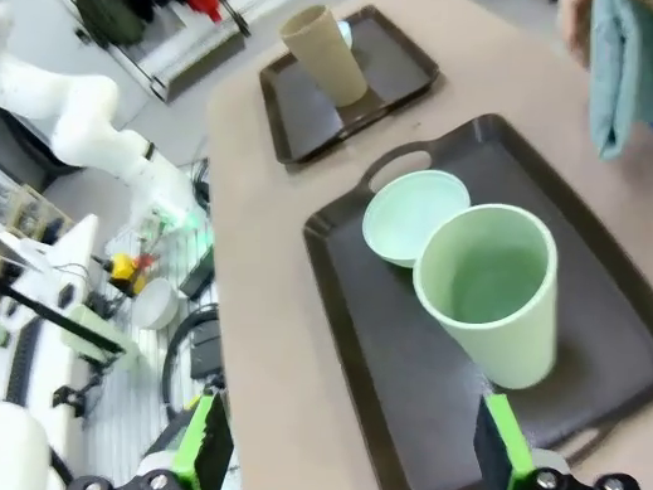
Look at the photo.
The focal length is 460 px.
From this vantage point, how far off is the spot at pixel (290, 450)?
Roughly 438 millimeters.
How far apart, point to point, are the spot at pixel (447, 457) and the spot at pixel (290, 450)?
Roughly 168 millimeters in a straight line.
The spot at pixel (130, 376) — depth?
870 millimeters from the camera.
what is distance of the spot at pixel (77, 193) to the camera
Somewhere near 3914 millimeters.
